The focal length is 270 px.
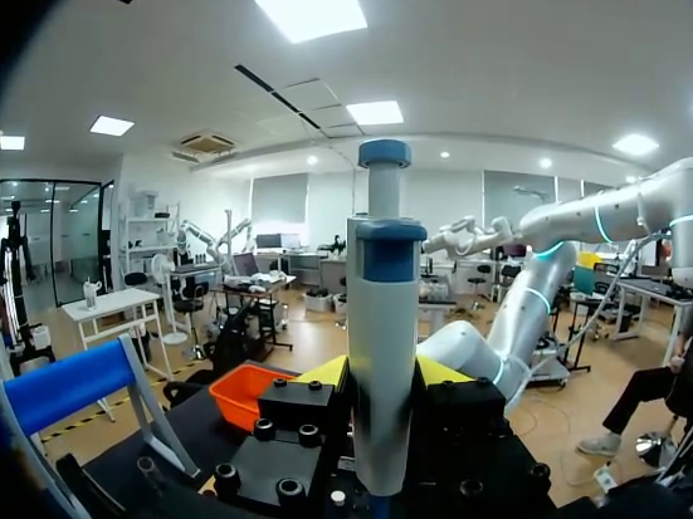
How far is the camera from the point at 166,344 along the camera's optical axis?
2.388 m

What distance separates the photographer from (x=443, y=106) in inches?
96.71

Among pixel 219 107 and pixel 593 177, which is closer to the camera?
pixel 219 107

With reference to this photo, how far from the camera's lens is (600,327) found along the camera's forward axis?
224.6 centimetres

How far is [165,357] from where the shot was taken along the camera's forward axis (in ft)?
5.459

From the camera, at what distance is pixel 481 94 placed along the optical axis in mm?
2035

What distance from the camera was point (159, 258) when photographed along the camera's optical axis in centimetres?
247.1

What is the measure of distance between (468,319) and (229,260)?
318.8 centimetres

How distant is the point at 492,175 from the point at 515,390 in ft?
17.153

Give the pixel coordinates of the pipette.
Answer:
(382, 358)

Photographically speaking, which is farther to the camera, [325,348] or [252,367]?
[325,348]

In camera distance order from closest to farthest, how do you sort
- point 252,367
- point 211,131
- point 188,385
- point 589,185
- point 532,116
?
1. point 252,367
2. point 188,385
3. point 532,116
4. point 211,131
5. point 589,185

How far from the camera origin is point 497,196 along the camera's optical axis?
4480 mm

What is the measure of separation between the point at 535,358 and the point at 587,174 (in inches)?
165.62

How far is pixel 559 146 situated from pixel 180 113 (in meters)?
5.045

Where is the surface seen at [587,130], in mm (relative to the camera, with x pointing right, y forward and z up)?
(2864, 1934, 1614)

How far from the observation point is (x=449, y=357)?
1.076ft

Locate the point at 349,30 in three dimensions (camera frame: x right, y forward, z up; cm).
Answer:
(-4.6, 138.1, 162.6)
